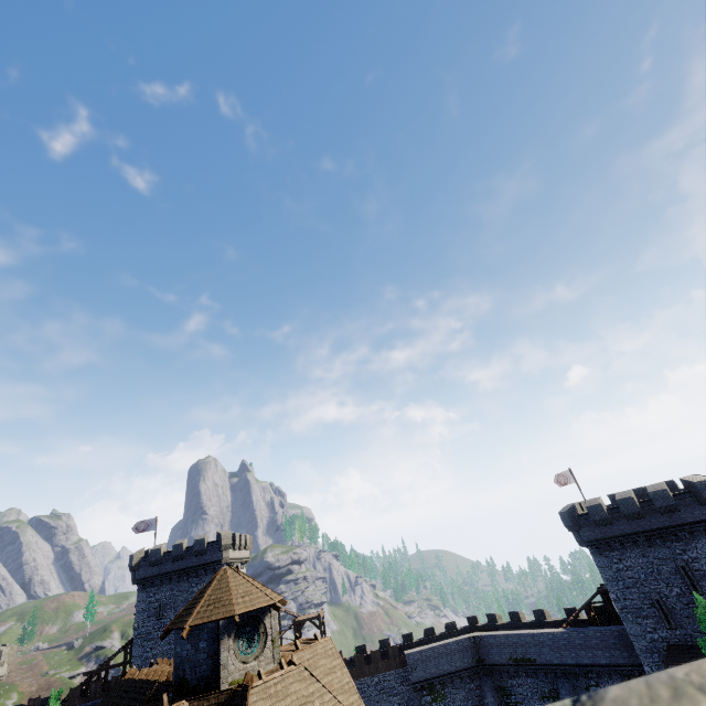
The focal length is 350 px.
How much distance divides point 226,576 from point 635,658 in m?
36.8

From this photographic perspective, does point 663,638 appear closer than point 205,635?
No

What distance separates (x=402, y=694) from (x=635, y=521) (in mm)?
30831

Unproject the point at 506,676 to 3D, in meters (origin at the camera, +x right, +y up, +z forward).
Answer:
(16.54, -34.80, 37.94)

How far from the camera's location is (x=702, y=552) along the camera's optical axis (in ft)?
91.2

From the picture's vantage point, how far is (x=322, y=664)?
20.6 m

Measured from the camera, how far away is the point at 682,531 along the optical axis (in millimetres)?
28812

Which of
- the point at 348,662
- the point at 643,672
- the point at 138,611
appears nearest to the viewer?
the point at 643,672

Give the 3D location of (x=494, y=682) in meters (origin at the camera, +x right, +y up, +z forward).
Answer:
(15.50, -36.00, 38.59)

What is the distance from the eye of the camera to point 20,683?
239 ft

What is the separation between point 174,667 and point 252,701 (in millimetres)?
5518

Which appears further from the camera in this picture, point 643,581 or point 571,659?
point 571,659

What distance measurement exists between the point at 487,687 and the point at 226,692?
3619 centimetres

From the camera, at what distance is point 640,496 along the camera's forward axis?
38312 millimetres

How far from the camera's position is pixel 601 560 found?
31891 mm

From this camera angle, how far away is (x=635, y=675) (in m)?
31.2

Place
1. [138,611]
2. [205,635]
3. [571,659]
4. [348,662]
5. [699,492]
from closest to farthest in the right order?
[205,635] → [699,492] → [571,659] → [138,611] → [348,662]

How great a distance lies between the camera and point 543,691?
35.5 metres

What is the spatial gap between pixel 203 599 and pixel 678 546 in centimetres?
3603

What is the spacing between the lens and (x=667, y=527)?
29.1 metres

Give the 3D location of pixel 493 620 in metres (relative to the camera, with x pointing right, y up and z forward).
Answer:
(17.28, -32.87, 43.38)

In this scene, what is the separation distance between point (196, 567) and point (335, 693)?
28404mm

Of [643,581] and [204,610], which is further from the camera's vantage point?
[643,581]
